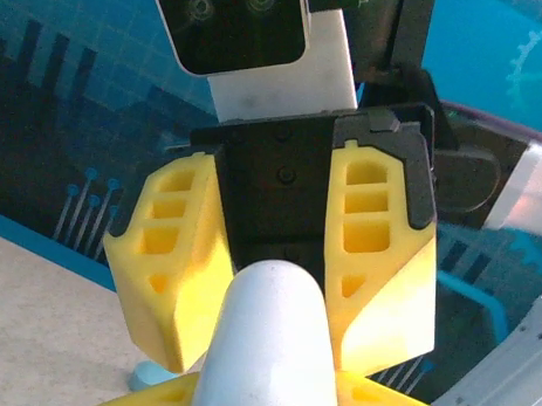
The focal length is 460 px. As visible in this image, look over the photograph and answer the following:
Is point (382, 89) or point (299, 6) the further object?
point (382, 89)

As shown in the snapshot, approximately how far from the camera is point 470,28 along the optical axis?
2.004 ft

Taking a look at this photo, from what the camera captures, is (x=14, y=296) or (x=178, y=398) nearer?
(x=178, y=398)

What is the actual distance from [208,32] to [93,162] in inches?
24.06

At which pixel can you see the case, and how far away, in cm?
(263, 397), 5.6 cm

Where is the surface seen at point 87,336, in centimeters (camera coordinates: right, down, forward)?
(-23.4, 17.0, 56.2)

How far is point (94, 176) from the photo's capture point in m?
0.701

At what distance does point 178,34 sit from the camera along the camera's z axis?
0.457ft

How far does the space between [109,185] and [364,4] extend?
0.584m

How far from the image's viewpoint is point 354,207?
118mm

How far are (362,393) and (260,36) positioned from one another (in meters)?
0.105

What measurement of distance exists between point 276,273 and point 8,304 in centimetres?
57.5

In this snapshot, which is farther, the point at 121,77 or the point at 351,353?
the point at 121,77

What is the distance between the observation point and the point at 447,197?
233mm

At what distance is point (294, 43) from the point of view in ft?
0.459

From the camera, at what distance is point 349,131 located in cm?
14.0

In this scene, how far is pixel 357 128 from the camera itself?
0.462ft

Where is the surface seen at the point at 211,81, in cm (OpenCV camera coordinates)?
(-2.2, -4.4, 16.7)
